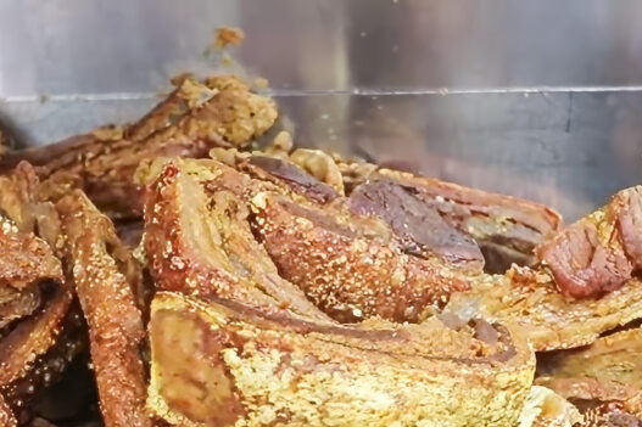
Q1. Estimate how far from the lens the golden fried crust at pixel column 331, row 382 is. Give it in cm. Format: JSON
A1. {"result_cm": 49.2}

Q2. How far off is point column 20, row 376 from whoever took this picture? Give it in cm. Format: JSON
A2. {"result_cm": 59.8}

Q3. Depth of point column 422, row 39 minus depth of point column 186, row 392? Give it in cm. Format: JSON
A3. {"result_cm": 20.1}

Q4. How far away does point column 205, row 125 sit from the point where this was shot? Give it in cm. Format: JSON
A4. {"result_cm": 70.5}

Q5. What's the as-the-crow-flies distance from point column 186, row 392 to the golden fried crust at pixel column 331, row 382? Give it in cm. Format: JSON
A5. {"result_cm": 5.0}

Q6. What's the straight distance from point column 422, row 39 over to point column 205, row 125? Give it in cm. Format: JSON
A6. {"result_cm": 10.7}

